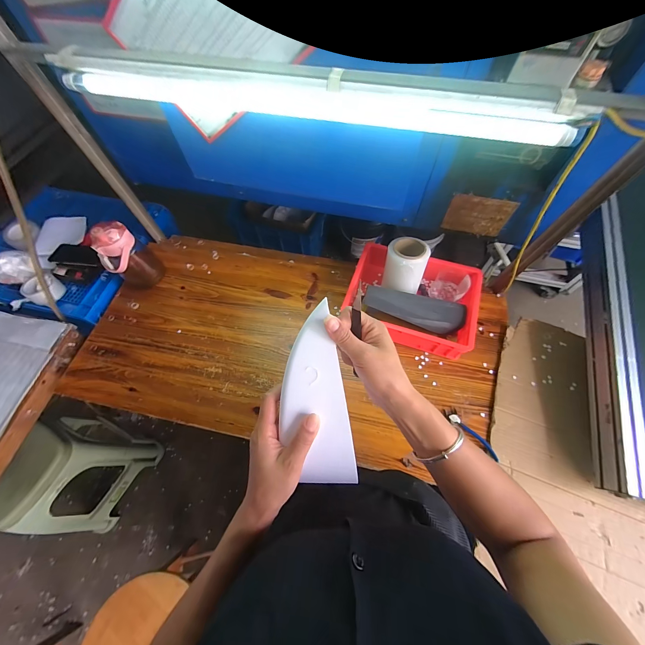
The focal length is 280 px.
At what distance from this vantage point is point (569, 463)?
64.6 cm

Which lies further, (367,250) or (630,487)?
(367,250)

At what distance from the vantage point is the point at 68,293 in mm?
880

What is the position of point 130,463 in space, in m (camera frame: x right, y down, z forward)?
(-0.832, 0.611, 1.219)

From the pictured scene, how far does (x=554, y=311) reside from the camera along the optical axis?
162.6 cm

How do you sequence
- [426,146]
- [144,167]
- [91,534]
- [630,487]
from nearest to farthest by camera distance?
[630,487] → [426,146] → [144,167] → [91,534]

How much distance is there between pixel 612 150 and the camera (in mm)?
586

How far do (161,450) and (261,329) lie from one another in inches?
39.11

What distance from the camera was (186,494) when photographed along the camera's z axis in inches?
50.72

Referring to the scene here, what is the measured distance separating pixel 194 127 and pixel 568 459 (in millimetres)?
1119

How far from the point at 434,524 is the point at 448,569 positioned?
0.259 metres

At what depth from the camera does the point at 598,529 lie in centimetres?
58.0

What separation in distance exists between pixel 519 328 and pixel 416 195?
1.626ft

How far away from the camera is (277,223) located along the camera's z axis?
1.597 m

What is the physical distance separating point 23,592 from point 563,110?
2.234 metres

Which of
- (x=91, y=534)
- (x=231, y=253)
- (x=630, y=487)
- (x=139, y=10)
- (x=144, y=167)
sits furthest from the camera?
(x=91, y=534)

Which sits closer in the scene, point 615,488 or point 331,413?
point 331,413

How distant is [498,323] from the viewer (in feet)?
2.660

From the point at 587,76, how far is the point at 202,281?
103.1cm

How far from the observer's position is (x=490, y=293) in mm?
856

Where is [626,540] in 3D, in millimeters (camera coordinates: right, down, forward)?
(619, 443, 573)

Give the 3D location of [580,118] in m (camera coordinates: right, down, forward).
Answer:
(0.370, -0.292, 0.403)
